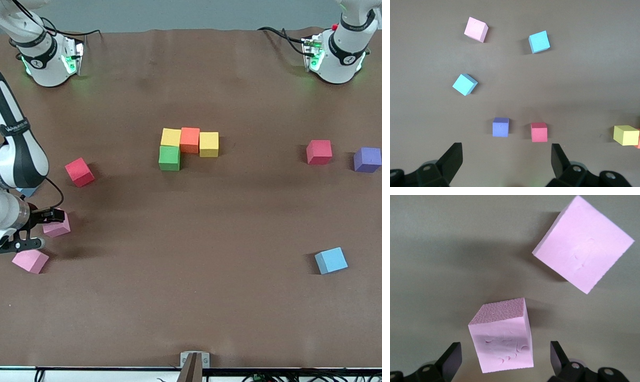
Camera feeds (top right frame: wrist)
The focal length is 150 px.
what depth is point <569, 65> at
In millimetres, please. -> 608 millimetres
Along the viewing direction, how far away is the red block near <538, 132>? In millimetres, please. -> 594 millimetres
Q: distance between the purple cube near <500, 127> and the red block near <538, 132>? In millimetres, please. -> 152 millimetres
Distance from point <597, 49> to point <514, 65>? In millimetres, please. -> 333 millimetres
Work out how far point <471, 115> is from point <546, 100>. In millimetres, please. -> 325 millimetres
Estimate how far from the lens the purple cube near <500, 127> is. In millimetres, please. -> 596 millimetres
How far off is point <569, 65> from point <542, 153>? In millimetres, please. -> 401 millimetres
